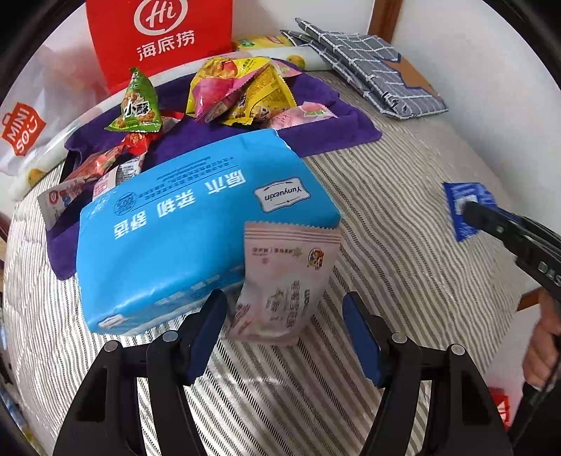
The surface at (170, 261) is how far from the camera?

3.5 in from the camera.

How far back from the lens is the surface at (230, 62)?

Somewhere near 6.8 in.

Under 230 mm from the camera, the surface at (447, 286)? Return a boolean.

true

